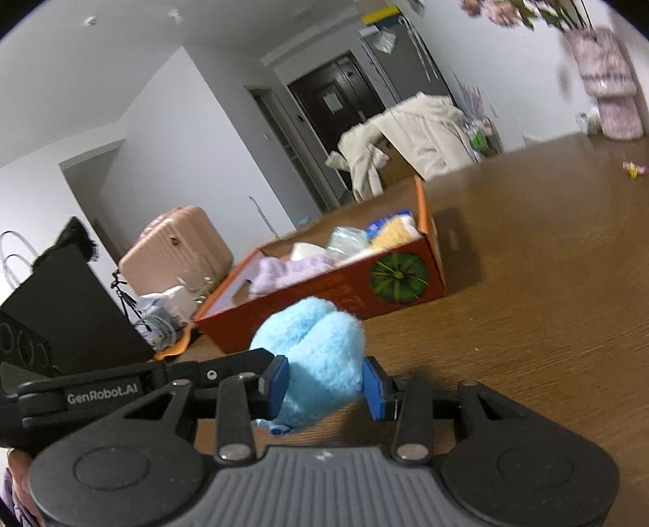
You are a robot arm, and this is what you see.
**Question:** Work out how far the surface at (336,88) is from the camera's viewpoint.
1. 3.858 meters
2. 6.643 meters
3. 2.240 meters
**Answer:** 1

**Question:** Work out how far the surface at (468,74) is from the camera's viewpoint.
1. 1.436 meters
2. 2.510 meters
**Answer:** 1

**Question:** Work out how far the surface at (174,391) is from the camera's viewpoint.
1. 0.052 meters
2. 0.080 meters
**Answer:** 2

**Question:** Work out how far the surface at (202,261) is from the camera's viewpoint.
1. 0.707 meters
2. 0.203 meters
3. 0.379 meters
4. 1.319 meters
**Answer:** 1

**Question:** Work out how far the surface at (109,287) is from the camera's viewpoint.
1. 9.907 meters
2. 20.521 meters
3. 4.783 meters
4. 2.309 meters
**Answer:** 4

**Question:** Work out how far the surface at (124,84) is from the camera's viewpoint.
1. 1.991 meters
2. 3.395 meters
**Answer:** 1

